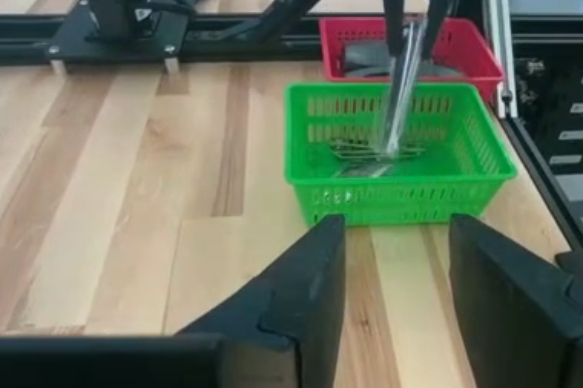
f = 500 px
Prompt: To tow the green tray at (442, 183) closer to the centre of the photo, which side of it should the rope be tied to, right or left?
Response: Left

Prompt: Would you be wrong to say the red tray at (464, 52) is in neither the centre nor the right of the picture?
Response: Yes

